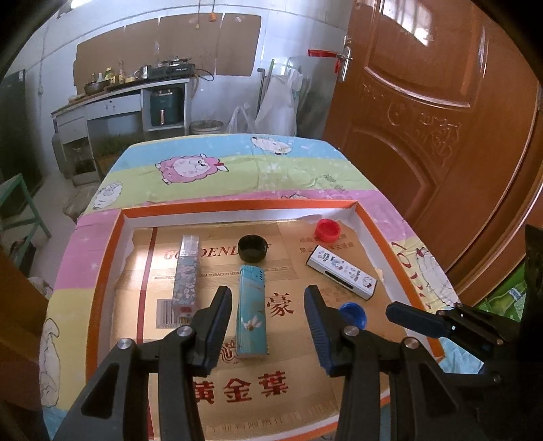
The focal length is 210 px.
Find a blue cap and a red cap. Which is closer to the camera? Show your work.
Blue cap: at (353, 313), depth ≈ 17.1 cm
Red cap: at (326, 230), depth ≈ 25.1 cm
Depths: 17.1 < 25.1
Closer to the camera: blue cap
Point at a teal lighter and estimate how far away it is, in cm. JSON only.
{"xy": [251, 343], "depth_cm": 14.0}
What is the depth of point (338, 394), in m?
0.13
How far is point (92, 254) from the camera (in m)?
0.18
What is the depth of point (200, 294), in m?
0.17
